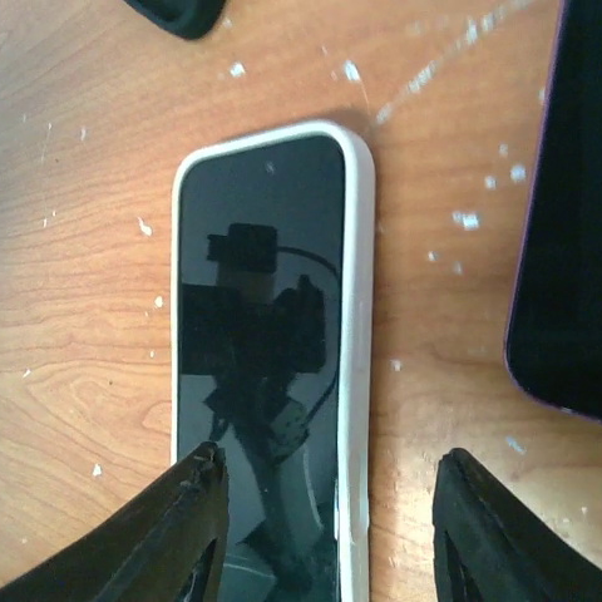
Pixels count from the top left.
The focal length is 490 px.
To move away from the white case at (x=359, y=168), should the gripper go up or down in the image? down
Will moving the gripper forward by 10 cm overshoot the white case at (x=359, y=168) at the fingertips? yep
